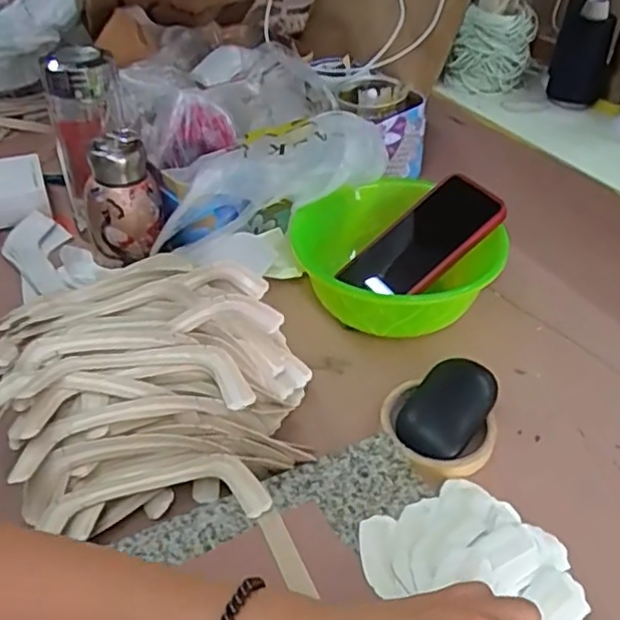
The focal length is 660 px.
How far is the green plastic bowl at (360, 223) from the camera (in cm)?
61.2
